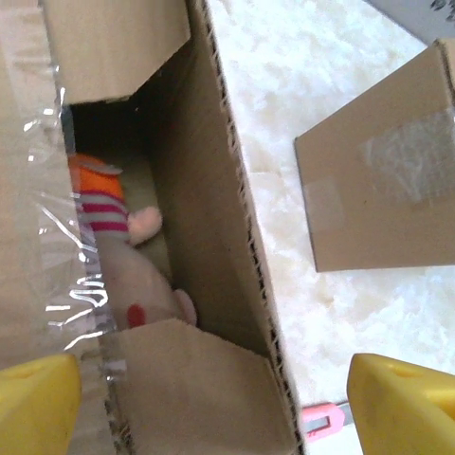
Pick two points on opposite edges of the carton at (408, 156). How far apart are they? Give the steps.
Real span ≈ 12.9 cm
Edge pixels: (404, 66), (413, 265)
Span in the image = √((413 - 404)² + (265 - 66)²) = 199 px
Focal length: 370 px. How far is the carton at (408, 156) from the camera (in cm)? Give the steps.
Distance = focal length × real span / span in the image = 370 × 12.9 / 199 = 24.0 cm
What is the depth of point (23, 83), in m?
0.140
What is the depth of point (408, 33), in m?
0.443
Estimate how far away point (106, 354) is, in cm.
13.5
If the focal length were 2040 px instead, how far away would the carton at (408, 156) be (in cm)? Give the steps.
Distance = focal length × real span / span in the image = 2040 × 12.9 / 199 = 132.2 cm
